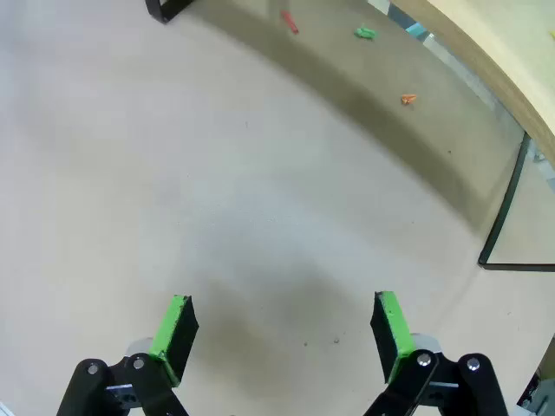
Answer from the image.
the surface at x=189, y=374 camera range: 23.2 centimeters
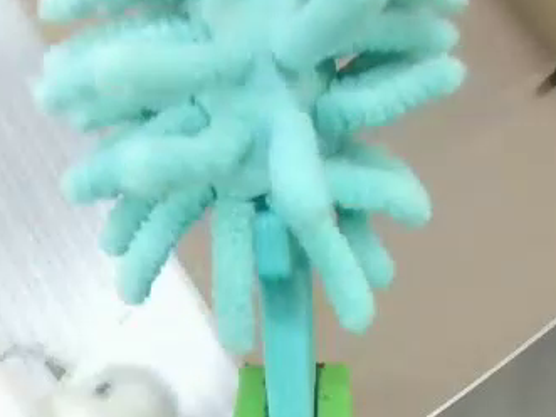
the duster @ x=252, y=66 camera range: 9.4 centimeters
